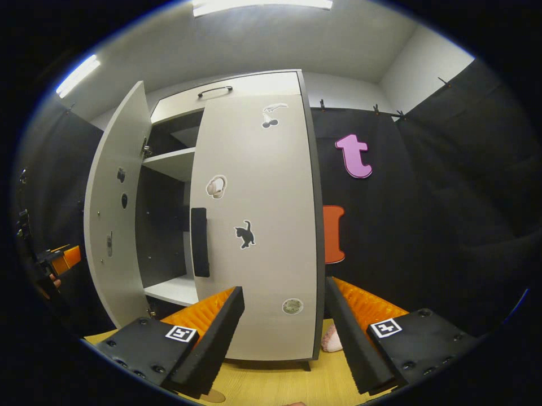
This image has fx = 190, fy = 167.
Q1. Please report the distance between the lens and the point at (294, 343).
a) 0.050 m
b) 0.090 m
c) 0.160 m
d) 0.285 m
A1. d

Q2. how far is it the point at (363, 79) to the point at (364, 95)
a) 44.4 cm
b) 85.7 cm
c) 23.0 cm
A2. a

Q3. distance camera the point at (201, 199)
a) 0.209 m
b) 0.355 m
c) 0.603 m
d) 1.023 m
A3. b

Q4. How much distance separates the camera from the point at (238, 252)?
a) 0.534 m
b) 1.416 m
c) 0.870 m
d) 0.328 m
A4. d

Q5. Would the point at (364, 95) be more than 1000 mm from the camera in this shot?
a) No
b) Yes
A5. b

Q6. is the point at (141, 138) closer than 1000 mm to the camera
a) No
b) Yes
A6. b

